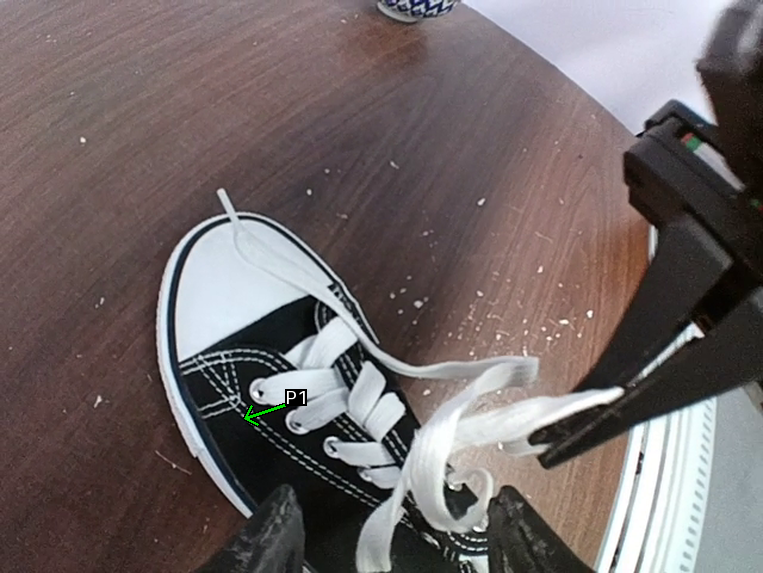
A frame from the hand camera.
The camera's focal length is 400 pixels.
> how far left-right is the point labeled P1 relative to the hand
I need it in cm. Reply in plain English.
5.5 cm left.
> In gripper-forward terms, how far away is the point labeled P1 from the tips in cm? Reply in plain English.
4.2 cm.
